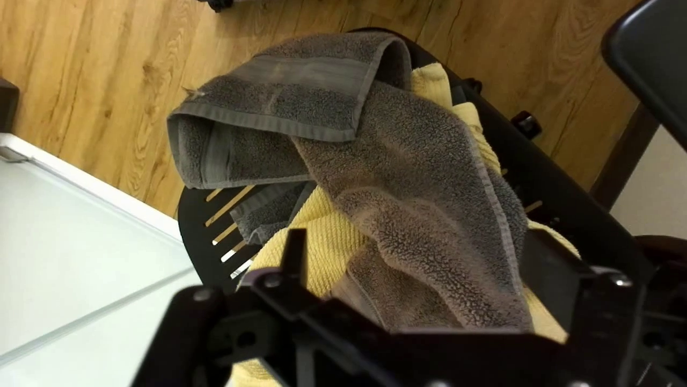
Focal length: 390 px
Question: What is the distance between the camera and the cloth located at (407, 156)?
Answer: 40.6 centimetres.

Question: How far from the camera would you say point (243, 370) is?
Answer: 46.1 centimetres.

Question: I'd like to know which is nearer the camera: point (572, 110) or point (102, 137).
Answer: Point (572, 110).

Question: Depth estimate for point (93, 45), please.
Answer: 116.5 centimetres.

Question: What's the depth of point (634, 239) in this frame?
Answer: 40.4 centimetres.

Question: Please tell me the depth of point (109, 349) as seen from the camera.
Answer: 67.9 centimetres.

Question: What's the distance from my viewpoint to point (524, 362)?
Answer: 8.6 centimetres.

